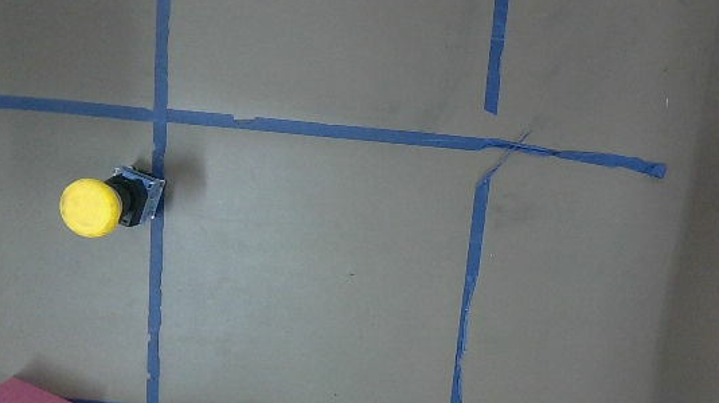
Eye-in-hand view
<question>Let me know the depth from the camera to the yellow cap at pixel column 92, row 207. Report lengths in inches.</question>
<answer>That's 15.5 in.</answer>
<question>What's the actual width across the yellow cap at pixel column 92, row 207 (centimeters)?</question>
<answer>Maybe 4.0 cm.</answer>
